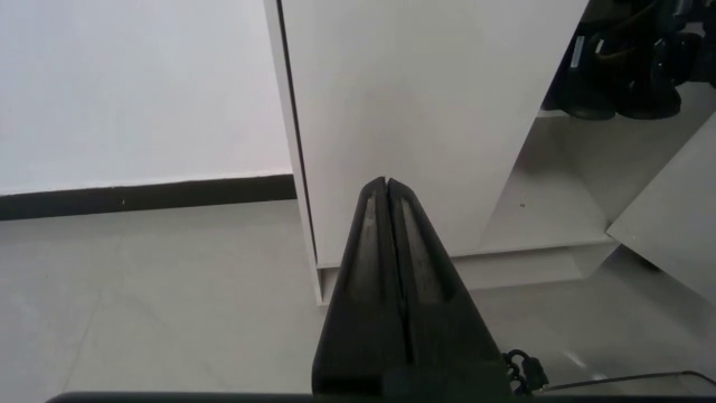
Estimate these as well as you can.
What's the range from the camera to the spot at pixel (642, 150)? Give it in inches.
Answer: 18.6 inches
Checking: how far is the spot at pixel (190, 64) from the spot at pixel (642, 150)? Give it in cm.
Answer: 63.0 centimetres
